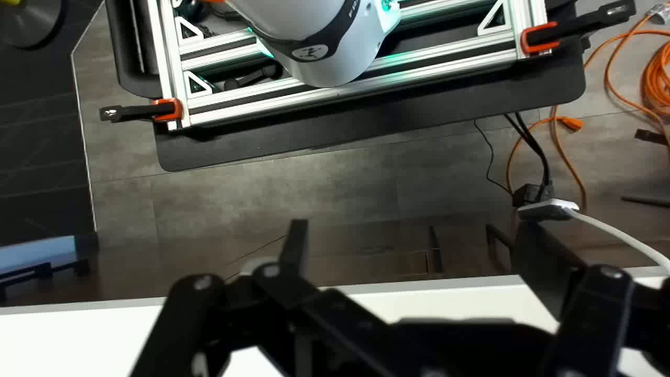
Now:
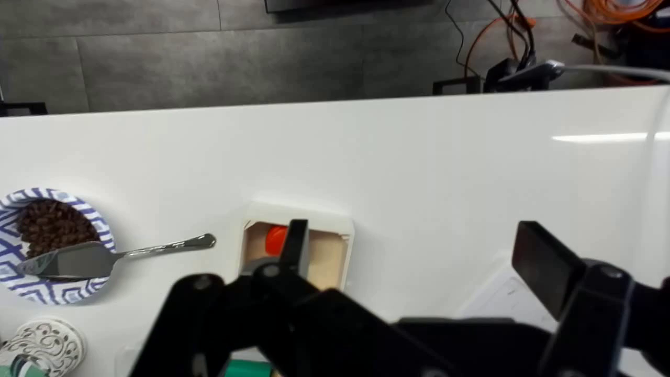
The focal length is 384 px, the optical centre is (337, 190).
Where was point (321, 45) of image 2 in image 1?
[352, 165]
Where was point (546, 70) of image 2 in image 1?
[555, 212]
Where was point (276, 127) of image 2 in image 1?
hidden
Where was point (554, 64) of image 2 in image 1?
[561, 205]
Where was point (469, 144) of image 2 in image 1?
hidden
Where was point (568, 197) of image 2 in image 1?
out of view
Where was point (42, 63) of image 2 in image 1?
[125, 199]
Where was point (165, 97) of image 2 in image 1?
[216, 222]
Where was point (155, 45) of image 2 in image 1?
[209, 177]
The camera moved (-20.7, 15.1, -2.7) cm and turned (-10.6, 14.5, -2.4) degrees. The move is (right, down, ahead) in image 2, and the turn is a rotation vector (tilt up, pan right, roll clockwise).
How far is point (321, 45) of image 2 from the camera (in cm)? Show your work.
In image 1: (352, 165)
Lens distortion: small
Without the rotation = (352, 165) rotated by (10.6, -14.5, 2.4) degrees = (255, 89)
Parallax in x = 255 - 321 = -66 px
Pixels from centre = 255 - 337 = -82 px
Depth = (focal length * move right - pixels from centre * move ahead) / parallax = (384 * (-20.7) - (-82) * (-2.7)) / (-66) = (-7948.8 - 221.4) / (-66) = -8170.2 / (-66) = 123.8 cm
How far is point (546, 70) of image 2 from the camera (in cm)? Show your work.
In image 1: (555, 212)
Lens distortion: small
Without the rotation = (555, 212) rotated by (10.6, -14.5, 2.4) degrees = (441, 148)
Parallax in x = 441 - 546 = -105 px
Pixels from centre = 441 - 337 = 104 px
Depth = (focal length * move right - pixels from centre * move ahead) / parallax = (384 * (-20.7) - 104 * (-2.7)) / (-105) = (-7948.8 - (-280.8)) / (-105) = -7668 / (-105) = 73.0 cm
